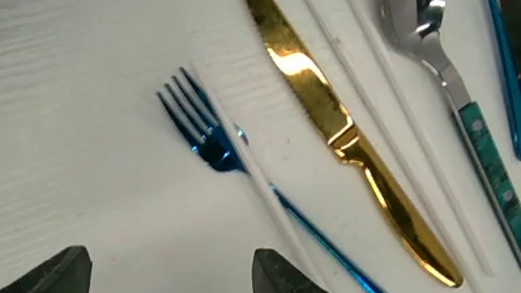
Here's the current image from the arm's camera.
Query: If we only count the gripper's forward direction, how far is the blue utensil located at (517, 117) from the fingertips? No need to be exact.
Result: 139 mm
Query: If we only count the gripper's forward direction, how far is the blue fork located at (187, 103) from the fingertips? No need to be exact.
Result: 108 mm
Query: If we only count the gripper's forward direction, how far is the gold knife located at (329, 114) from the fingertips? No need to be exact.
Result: 117 mm
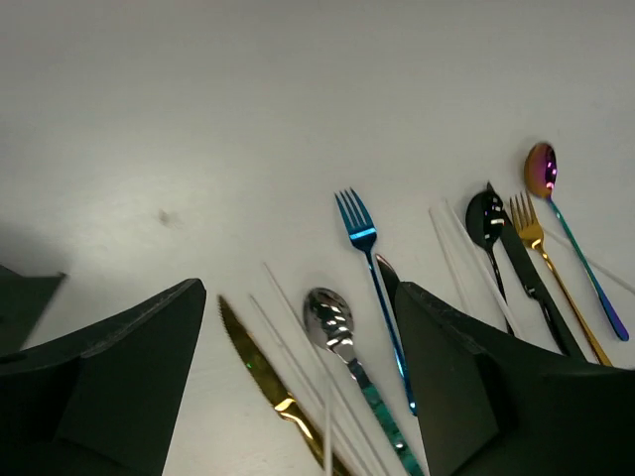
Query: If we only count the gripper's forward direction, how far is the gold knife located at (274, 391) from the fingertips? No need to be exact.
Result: 30 mm
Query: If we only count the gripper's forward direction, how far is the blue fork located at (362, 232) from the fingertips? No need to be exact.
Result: 139 mm
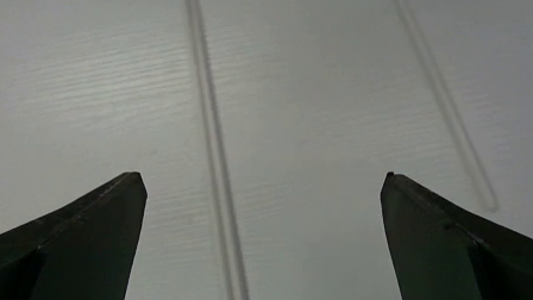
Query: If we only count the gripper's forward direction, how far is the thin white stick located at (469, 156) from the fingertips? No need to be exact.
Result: 90 mm
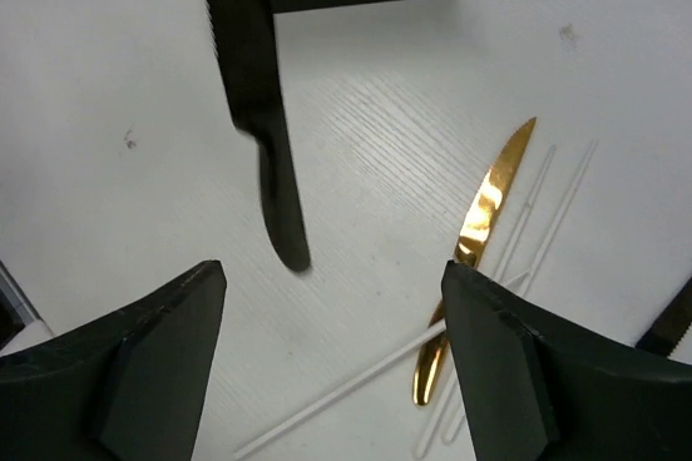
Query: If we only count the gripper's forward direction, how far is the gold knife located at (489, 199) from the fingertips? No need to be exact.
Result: 150 mm
